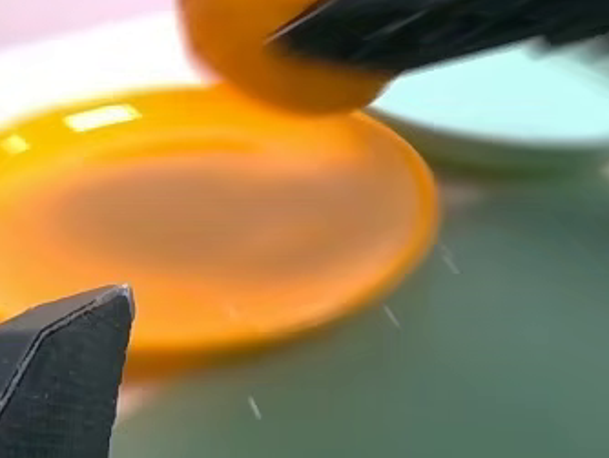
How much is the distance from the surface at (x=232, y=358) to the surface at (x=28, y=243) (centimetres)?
It's about 9.6 cm.
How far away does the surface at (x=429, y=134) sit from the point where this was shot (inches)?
It's roughly 12.8 in from the lens.
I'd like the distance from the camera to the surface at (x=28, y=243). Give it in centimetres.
Approximately 26.3 cm.
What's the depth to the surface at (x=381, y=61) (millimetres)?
Depth: 179 mm.
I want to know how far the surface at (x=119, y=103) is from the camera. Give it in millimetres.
Estimated at 342 mm.
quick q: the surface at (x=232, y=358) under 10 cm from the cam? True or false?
False.
